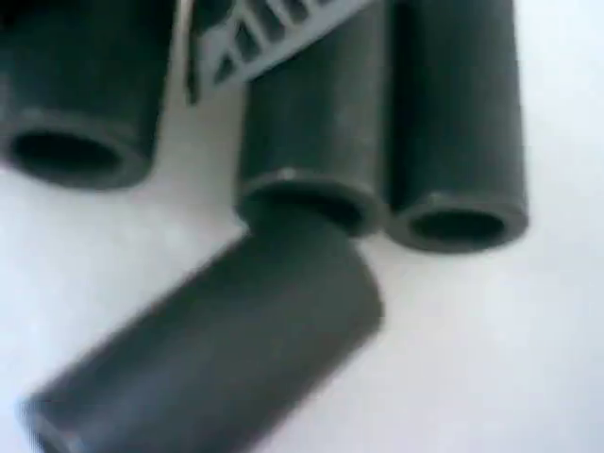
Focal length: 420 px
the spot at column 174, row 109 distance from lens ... 133 mm
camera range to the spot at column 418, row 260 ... 138 mm
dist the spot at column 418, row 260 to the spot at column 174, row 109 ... 91 mm
